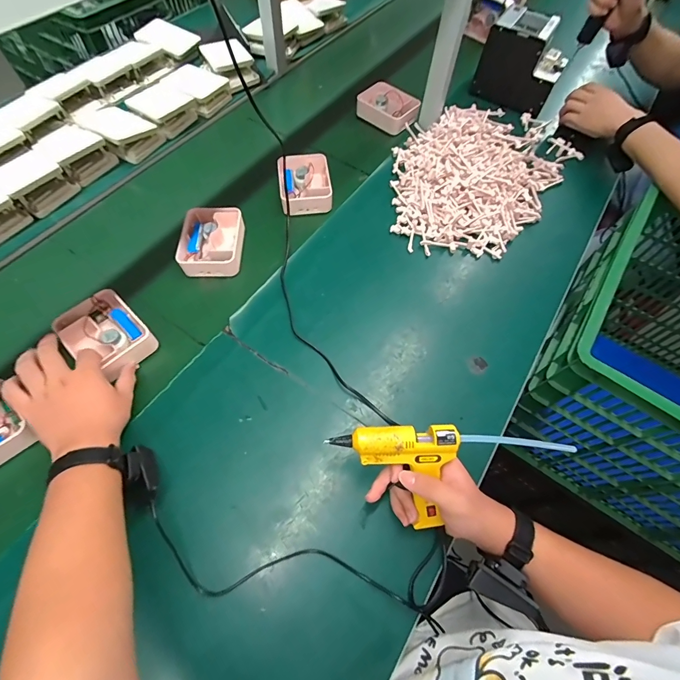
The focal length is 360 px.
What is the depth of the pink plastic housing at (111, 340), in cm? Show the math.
Endpoints: (72, 307), (118, 376)
True size ≈ 12.6 cm
Size in pixels = √((118 − 72)² + (376 − 307)²) = 83 px
Depth = focal length × true size ÷ size in pixels = 360 × 12.6 ÷ 83 = 54.7 cm
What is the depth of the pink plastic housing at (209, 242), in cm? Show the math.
Endpoints: (177, 244), (243, 244)
True size ≈ 11.9 cm
Size in pixels = 243 − 177 = 66 px
Depth = focal length × true size ÷ size in pixels = 360 × 11.9 ÷ 66 = 64.9 cm
